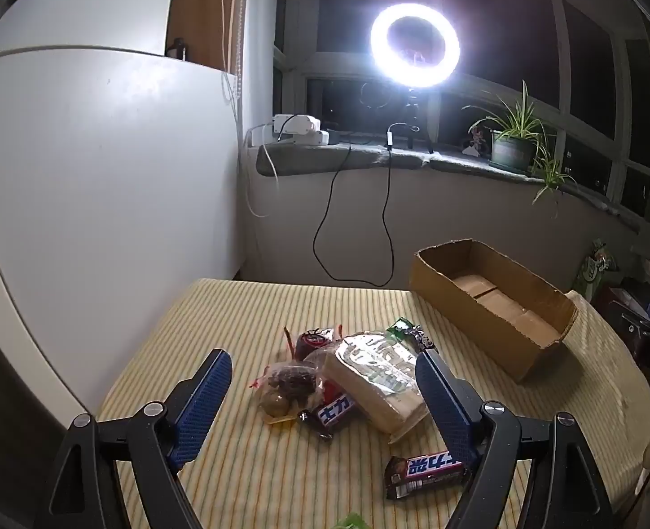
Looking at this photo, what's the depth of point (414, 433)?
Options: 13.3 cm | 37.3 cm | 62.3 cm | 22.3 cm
22.3 cm
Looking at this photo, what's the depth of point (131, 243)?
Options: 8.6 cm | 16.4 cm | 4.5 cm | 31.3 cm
31.3 cm
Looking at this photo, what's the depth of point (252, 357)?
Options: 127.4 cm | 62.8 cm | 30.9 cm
30.9 cm
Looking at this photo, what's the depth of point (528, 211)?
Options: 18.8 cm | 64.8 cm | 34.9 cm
64.8 cm
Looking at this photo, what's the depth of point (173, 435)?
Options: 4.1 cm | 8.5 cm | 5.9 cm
5.9 cm
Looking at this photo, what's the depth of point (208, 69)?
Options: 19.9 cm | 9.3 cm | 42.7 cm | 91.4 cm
42.7 cm
